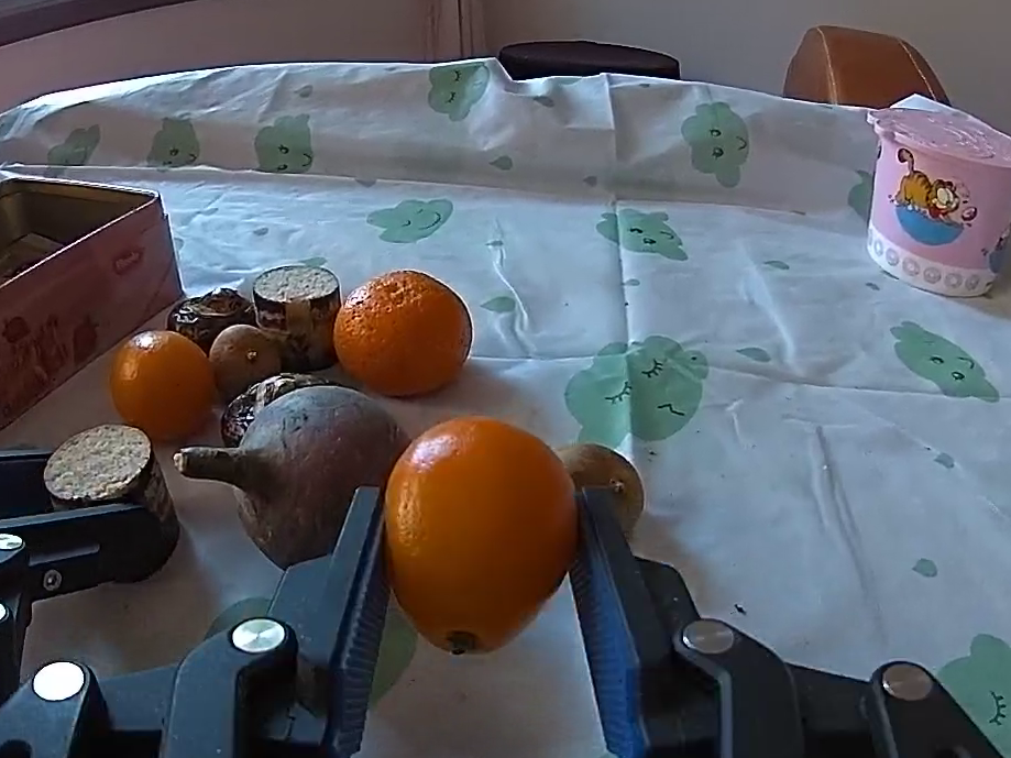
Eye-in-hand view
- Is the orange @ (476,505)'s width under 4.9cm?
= yes
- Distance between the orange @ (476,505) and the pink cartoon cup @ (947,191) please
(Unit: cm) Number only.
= 31.5
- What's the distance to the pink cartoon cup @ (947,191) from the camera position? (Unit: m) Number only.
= 0.277
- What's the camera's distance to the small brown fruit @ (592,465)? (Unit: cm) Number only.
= 16.8
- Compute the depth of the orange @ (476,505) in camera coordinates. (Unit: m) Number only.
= 0.098
